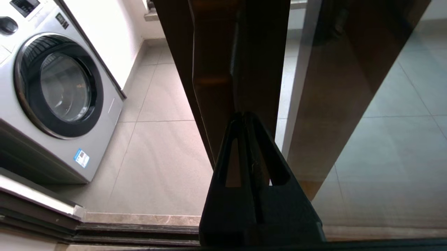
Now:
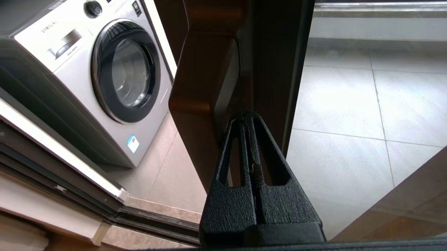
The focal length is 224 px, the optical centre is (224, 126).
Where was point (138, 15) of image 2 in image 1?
[65, 28]
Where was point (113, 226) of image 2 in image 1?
[71, 245]
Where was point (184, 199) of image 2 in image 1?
[144, 204]
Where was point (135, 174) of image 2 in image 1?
[90, 189]
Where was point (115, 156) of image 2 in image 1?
[64, 174]
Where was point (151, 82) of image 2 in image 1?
[92, 94]
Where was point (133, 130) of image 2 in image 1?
[79, 145]
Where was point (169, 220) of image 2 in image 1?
[130, 227]
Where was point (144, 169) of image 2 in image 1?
[99, 182]
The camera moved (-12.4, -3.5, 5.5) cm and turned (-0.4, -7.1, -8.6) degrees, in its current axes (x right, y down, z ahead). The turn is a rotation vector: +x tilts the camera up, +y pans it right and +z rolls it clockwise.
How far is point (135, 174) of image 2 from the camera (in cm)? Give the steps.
Match in image 1: (90, 189)
Lens distortion: small
With the camera's turn undone = (90, 189) rotated by (0.4, 7.1, 8.6) degrees = (118, 166)
Parallax in x = 118 - 135 = -17 px
Pixels from centre = 118 - 224 = -106 px
Depth = (focal length * move right - pixels from centre * move ahead) / parallax = (224 * (-12.4) - (-106) * 5.5) / (-17) = (-2777.6 - (-583)) / (-17) = -2194.6 / (-17) = 129.1 cm
